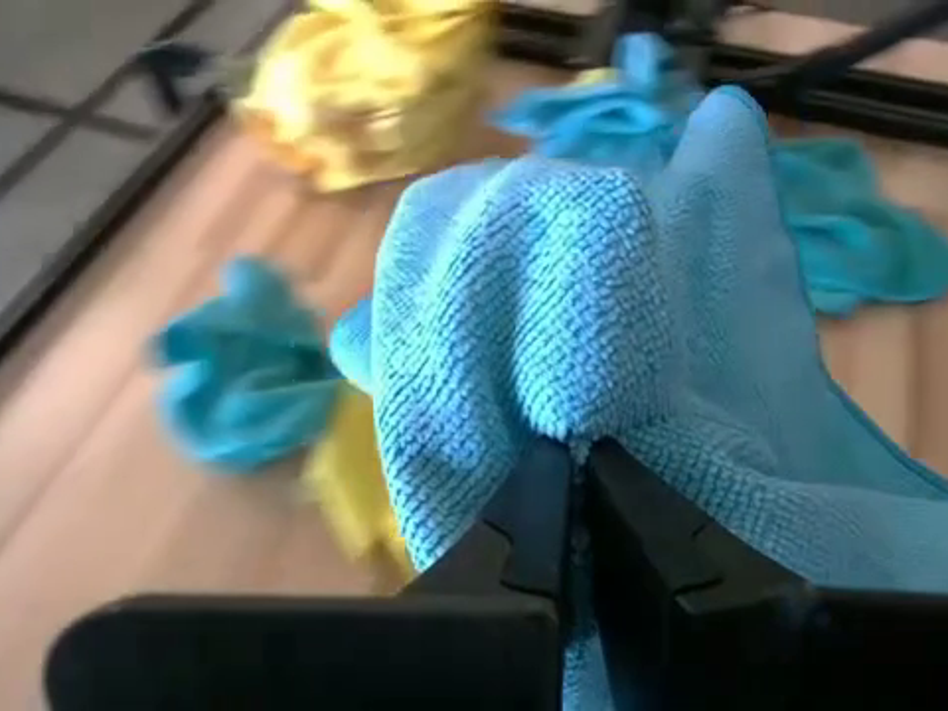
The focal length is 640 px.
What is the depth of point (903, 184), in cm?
57.7
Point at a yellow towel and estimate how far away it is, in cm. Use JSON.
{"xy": [364, 91], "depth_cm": 48.4}
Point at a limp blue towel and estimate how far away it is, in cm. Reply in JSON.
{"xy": [587, 313], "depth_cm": 10.1}
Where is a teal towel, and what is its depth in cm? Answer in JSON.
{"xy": [253, 378], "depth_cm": 38.2}
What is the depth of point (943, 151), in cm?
60.3
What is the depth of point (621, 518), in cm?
7.5
